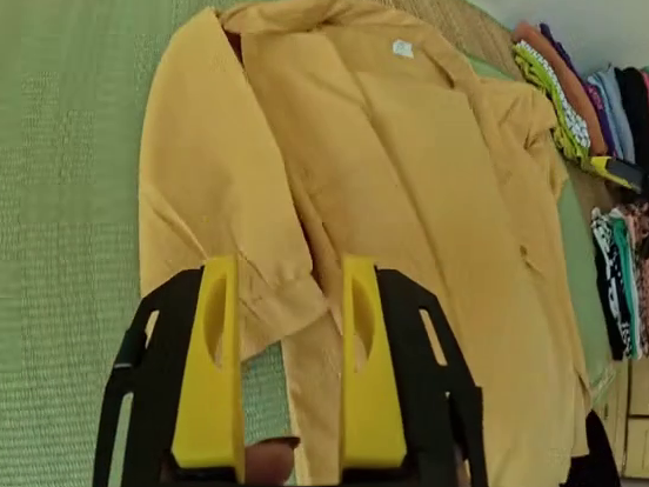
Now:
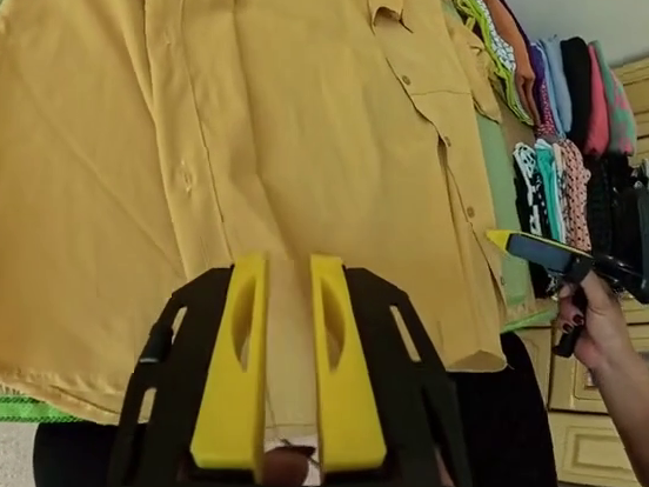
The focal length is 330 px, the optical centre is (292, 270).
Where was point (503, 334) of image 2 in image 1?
[587, 417]
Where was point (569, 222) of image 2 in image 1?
[642, 292]
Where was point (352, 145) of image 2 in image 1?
[494, 359]
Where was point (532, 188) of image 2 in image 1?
[609, 262]
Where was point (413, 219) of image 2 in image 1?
[530, 387]
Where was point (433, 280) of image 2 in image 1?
[542, 422]
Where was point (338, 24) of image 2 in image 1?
[470, 229]
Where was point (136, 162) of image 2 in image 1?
hidden
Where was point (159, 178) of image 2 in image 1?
hidden
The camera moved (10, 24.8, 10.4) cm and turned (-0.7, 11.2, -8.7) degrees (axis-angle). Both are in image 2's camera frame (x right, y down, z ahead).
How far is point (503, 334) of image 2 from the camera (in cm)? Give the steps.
Same point in image 1: (587, 417)
Lens distortion: too large to triangulate
Estimated depth ≈ 43.7 cm
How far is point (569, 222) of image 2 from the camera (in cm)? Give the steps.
Same point in image 1: (642, 292)
Lens distortion: too large to triangulate
Estimated depth ≈ 52.4 cm
